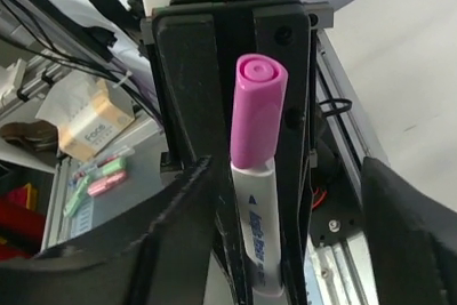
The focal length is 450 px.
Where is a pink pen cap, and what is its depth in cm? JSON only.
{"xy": [261, 82], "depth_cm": 10.1}
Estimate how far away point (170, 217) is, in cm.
9.5
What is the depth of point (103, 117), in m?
0.848
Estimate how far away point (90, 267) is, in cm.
6.1
